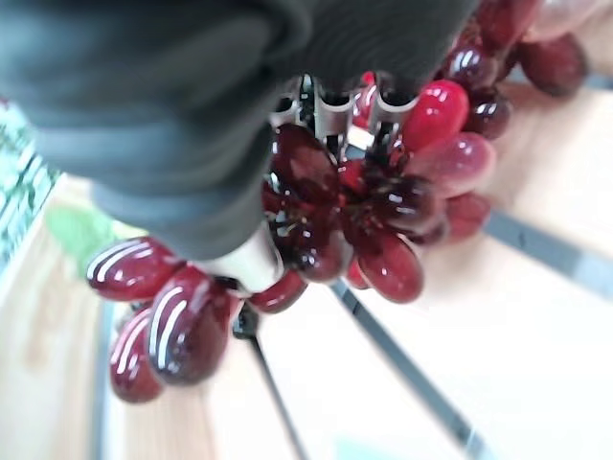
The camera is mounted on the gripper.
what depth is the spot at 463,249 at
0.190 m
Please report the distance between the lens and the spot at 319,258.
0.119 m
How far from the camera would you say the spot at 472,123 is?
0.170 m
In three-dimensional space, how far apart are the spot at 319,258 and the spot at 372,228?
0.030 m
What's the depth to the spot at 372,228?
0.132 m
